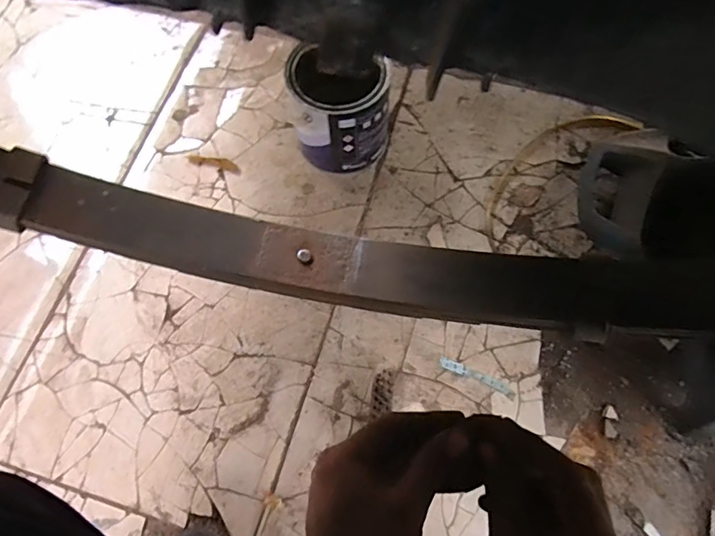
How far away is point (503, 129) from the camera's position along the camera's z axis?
795 mm

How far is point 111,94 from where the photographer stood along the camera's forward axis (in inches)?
33.71

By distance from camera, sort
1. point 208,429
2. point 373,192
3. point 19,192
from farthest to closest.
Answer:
point 373,192, point 208,429, point 19,192

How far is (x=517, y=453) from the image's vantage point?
0.986 ft

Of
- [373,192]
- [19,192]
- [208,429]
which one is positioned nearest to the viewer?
[19,192]

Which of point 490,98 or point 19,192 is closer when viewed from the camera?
point 19,192

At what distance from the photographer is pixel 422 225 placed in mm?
755

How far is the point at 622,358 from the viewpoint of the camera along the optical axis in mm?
688

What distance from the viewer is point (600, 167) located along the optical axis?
0.720 meters

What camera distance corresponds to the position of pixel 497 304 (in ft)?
1.529

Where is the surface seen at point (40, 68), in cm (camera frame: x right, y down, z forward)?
(-52.7, -33.1, 81.5)

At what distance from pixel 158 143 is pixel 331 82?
0.305 metres

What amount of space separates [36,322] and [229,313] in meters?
0.276

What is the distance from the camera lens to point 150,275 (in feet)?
2.428

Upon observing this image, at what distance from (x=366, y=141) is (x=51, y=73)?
0.550 meters

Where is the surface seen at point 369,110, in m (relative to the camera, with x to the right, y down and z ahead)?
(0.016, -0.216, 0.673)

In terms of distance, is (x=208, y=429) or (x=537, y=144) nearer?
(x=208, y=429)

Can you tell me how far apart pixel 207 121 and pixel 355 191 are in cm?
28.2

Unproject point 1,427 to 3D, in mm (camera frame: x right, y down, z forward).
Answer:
(-476, 213, 656)

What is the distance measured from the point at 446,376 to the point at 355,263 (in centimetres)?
28.0

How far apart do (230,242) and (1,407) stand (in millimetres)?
455

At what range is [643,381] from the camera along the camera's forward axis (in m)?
0.675

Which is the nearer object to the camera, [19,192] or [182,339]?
[19,192]
